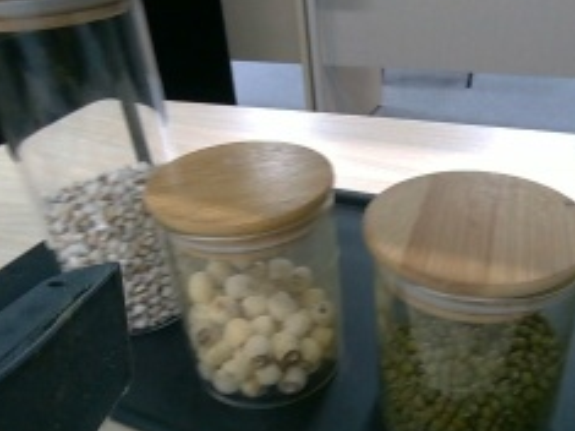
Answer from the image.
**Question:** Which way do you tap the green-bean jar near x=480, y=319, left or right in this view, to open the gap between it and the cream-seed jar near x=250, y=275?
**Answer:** right

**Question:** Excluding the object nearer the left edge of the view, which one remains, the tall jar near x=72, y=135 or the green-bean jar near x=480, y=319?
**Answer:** the green-bean jar

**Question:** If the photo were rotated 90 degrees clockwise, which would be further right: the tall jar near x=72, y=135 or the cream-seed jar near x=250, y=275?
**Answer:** the tall jar

